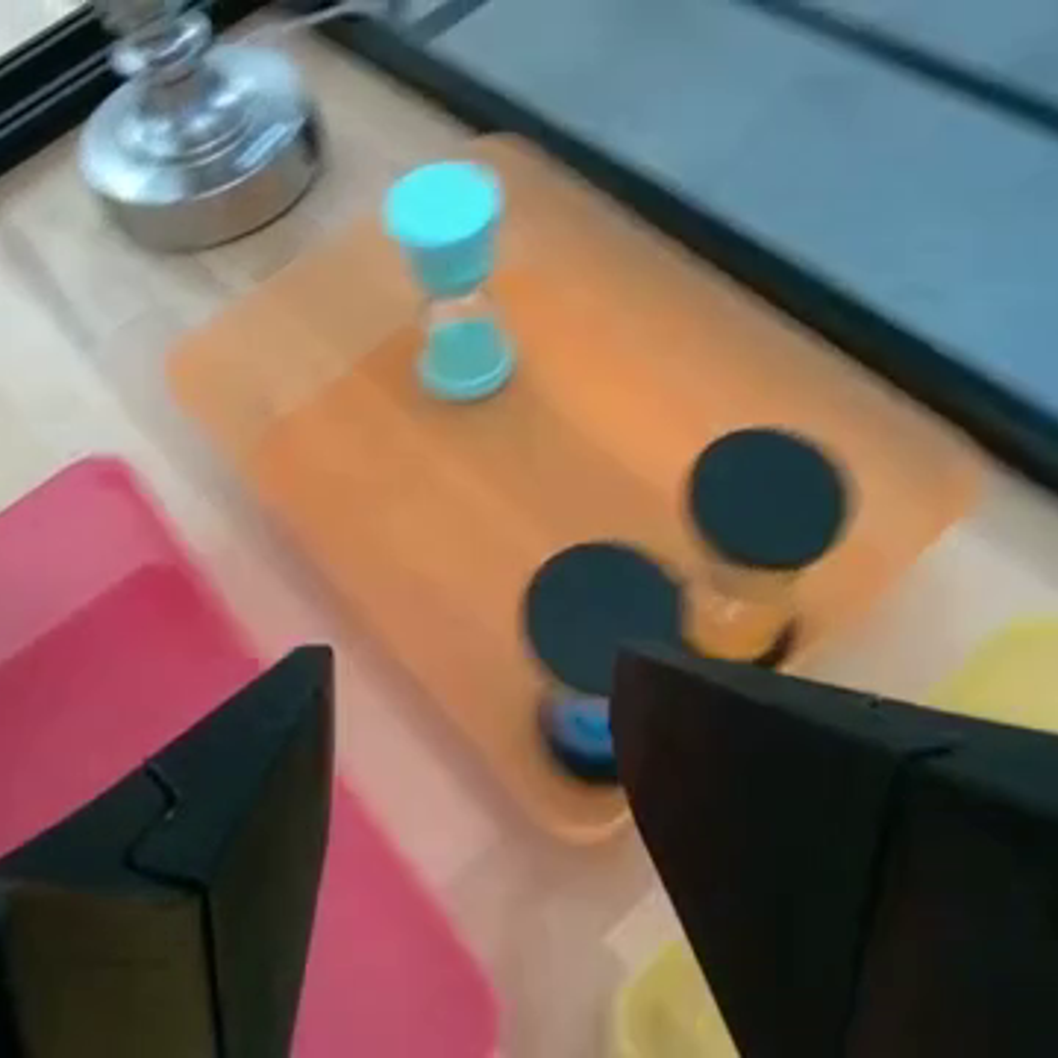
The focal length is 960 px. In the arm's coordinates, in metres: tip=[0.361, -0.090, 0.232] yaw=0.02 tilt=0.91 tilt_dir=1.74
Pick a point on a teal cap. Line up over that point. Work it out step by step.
Teal cap: at (448, 195)
Going straight down, the gripper lands at: (576, 958)
Offset right in the image ≈ -0.020 m
Offset up in the image ≈ 0.256 m
Image right, in the arm's axes = (cos(yaw), sin(yaw)) = (cos(0.02), sin(0.02)) = (1.000, 0.020)
Image up, in the arm's axes = (-sin(yaw), cos(yaw)) = (-0.020, 1.000)
Move = offset right × image right + offset up × image up = -0.020 × (1.000, 0.020) + 0.256 × (-0.020, 1.000) = (-0.025, 0.256) m
Target = tip + move = (0.361, -0.090) + (-0.025, 0.256) = (0.336, 0.166) m
Distance to move = √((-0.025)² + 0.256²) = 0.257 m
Lined up before moving (within 0.02 m)? 0.257 ≥ 0.02, so no
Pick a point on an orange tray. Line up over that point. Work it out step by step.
Orange tray: at (430, 495)
Going straight down, the gripper lands at: (576, 958)
Offset right in the image ≈ -0.045 m
Offset up in the image ≈ 0.186 m
Image right, in the arm's axes = (cos(yaw), sin(yaw)) = (cos(0.02), sin(0.02)) = (1.000, 0.020)
Image up, in the arm's axes = (-sin(yaw), cos(yaw)) = (-0.020, 1.000)
Move = offset right × image right + offset up × image up = -0.045 × (1.000, 0.020) + 0.186 × (-0.020, 1.000) = (-0.049, 0.185) m
Target = tip + move = (0.361, -0.090) + (-0.049, 0.185) = (0.312, 0.095) m
Distance to move = √((-0.049)² + 0.185²) = 0.191 m
Lined up before moving (within 0.02 m)? 0.191 ≥ 0.02, so no
